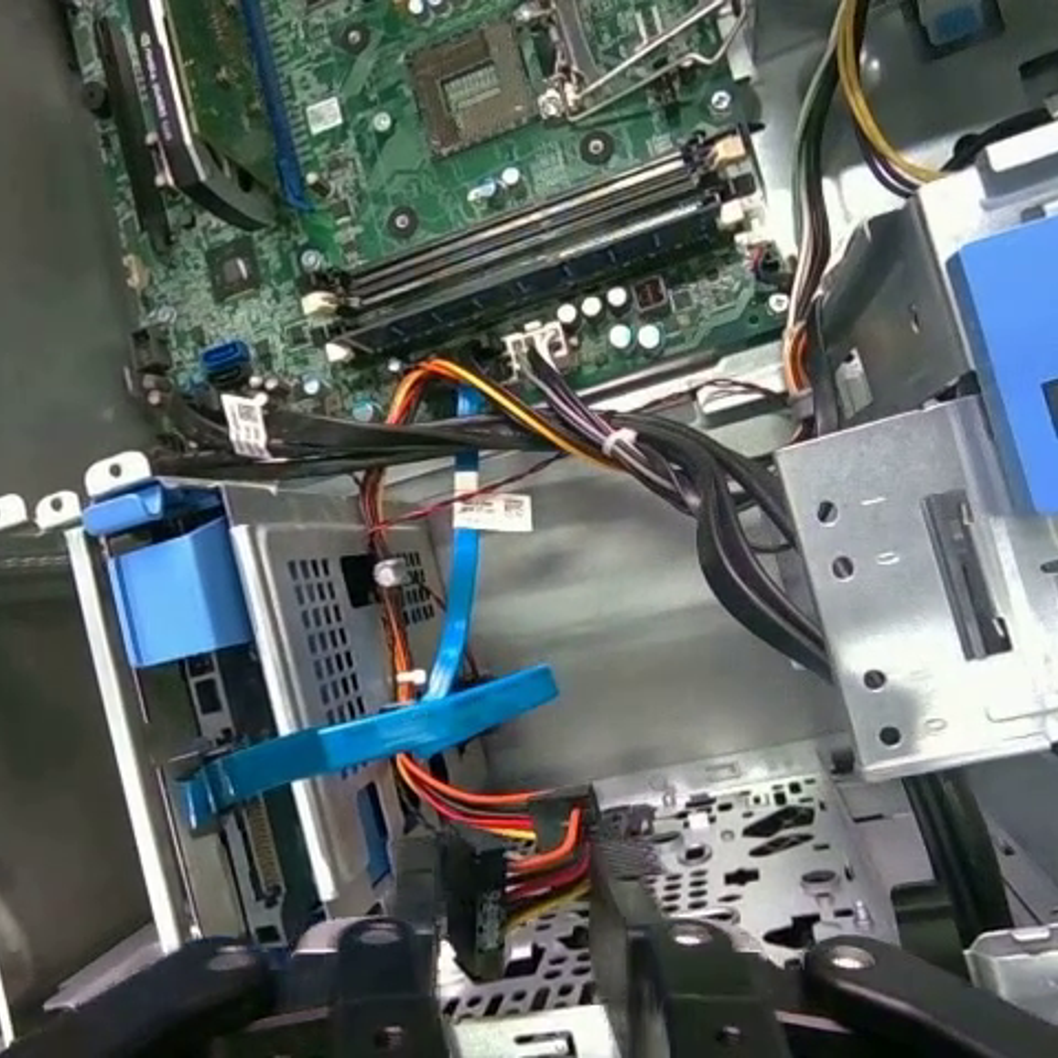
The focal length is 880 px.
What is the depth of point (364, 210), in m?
0.335
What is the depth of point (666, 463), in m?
0.246
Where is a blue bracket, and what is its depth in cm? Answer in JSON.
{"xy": [419, 728], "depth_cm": 15.9}
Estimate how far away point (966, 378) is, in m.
0.152
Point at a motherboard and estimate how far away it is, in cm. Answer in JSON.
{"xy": [362, 188], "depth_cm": 33.5}
